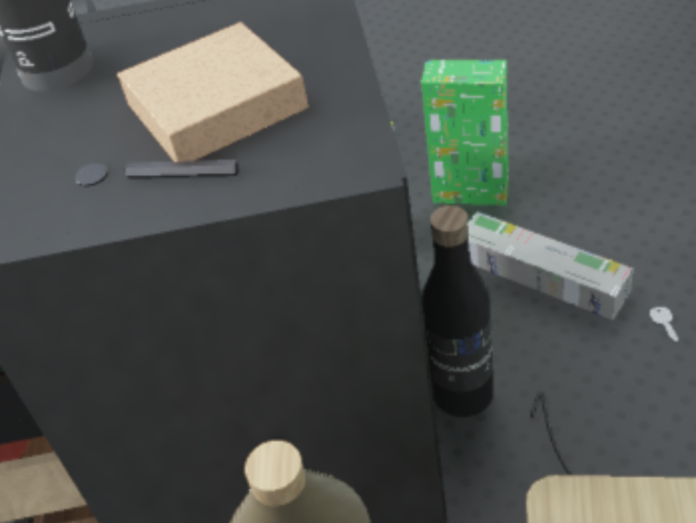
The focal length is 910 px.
I need to know: is the box at [467, 130] over 140 cm from the camera? Return a boolean.

false

Can you see whether the spot at pixel [10, 450] or the spot at pixel [485, 178] is farther from the camera?

spot at pixel [485, 178]

For this image, is the camera closer to the spot at pixel [417, 40] or not, when compared with the spot at pixel [489, 152]? Return a boolean.

false

The spot at pixel [10, 506] to the box at [467, 130], how far? Use centimeters.

58.5

From the spot at pixel [10, 450], how far is the spot at pixel [393, 32]? Use centimeters.

87.2

Report the depth value at the spot at pixel [10, 506]. Use centimeters.

72.0

